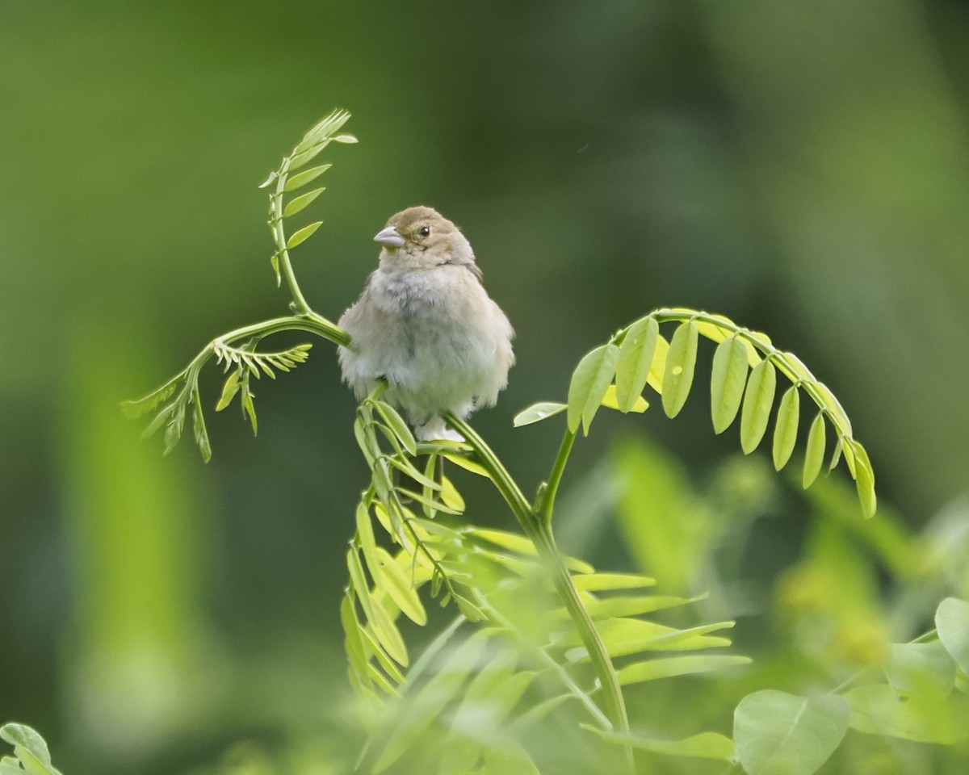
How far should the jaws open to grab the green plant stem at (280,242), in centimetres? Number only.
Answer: 0.3
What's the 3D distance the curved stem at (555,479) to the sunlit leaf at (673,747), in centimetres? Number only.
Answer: 13.4
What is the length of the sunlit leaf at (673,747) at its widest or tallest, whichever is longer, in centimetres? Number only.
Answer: 5.4
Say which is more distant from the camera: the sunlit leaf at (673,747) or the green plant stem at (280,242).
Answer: green plant stem
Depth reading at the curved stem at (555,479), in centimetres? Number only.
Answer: 77.9
